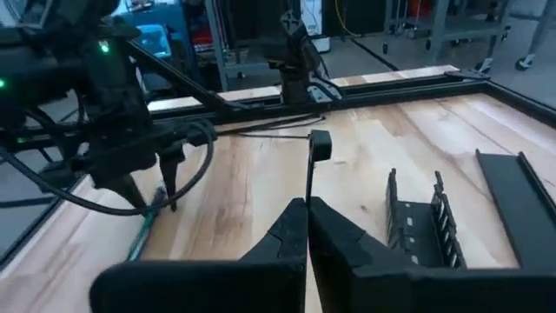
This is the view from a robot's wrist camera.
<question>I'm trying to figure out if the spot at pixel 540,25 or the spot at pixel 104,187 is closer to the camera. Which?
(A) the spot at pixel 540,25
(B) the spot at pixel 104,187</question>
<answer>(B) the spot at pixel 104,187</answer>
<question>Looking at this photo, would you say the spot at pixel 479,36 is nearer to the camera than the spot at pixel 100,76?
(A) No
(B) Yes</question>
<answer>(A) No</answer>
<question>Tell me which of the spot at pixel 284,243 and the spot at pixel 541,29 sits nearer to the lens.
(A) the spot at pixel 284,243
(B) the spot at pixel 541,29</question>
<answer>(A) the spot at pixel 284,243</answer>
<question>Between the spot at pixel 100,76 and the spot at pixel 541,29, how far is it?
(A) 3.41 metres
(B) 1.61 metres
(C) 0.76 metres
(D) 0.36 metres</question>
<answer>(A) 3.41 metres</answer>
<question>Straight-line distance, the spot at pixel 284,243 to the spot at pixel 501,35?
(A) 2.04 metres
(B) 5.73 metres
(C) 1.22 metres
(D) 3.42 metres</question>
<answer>(D) 3.42 metres</answer>
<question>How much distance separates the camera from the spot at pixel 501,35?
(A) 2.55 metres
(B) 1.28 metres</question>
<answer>(A) 2.55 metres</answer>
